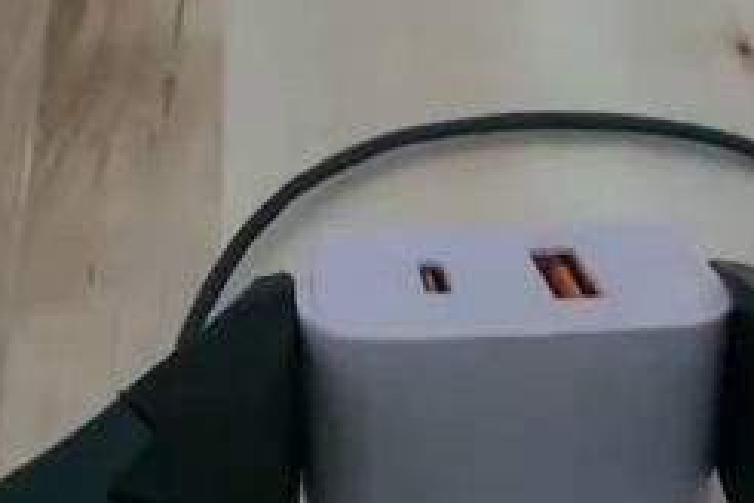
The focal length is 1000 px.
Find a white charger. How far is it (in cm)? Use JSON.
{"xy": [510, 345], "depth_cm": 8.7}
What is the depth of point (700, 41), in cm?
24.7
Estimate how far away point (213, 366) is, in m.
0.080
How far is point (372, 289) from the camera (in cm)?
9.3
